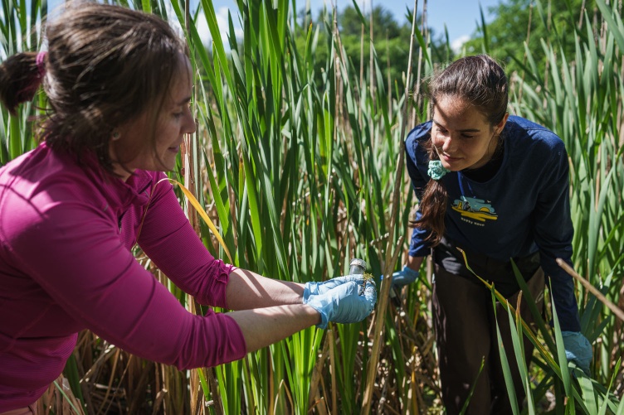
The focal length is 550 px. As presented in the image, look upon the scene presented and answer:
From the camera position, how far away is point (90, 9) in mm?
756

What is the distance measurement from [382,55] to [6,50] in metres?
34.0

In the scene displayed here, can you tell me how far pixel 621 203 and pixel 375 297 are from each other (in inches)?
32.0

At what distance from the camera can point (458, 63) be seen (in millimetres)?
1255

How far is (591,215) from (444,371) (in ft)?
1.88

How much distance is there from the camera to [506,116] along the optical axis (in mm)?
1237

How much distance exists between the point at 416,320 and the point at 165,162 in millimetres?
1352

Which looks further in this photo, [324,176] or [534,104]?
[534,104]

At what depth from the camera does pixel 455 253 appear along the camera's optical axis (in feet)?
4.87

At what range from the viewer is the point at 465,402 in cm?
142

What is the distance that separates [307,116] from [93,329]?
879 mm

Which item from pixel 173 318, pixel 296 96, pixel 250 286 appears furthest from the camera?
pixel 296 96

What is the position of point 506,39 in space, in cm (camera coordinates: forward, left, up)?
(2528, -897, 777)

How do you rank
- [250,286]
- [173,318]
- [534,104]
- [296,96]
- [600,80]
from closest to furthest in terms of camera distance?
1. [173,318]
2. [250,286]
3. [296,96]
4. [600,80]
5. [534,104]

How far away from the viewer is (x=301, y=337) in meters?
1.17

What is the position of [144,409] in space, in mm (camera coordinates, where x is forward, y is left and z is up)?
(1712, 522, -632)

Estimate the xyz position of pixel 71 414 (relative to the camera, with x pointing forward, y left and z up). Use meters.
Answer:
(1.21, 0.53, -0.46)

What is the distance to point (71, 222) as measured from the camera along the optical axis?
70cm

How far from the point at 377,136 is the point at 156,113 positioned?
1087 millimetres

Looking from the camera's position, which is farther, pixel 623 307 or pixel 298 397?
pixel 623 307

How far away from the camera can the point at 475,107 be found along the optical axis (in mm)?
1176

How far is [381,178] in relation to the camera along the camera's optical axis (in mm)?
1764

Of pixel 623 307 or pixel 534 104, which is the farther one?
pixel 534 104
